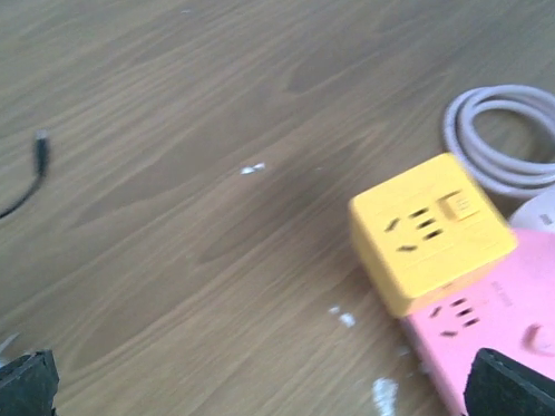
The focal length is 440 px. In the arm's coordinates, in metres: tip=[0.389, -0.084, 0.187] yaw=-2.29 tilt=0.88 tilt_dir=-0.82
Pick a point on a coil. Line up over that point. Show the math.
Coil: at (458, 134)
Spot straight below the gripper: (224, 408)
Error right in the image ≈ 0.186 m
Error up in the image ≈ 0.203 m
Image right, in the arm's axes = (cos(yaw), sin(yaw)) = (cos(-2.29), sin(-2.29)) = (-0.659, -0.752)
Image up, in the arm's axes = (-sin(yaw), cos(yaw)) = (0.752, -0.659)
Move = error right × image right + error up × image up = 0.186 × (-0.659, -0.752) + 0.203 × (0.752, -0.659) = (0.030, -0.274) m
Target = tip + move = (0.389, -0.084) + (0.030, -0.274) = (0.419, -0.358) m
Length of the move = √(0.030² + (-0.274)²) = 0.276 m
Lined up to begin with (within 0.02 m)? 0.276 ≥ 0.02, so no
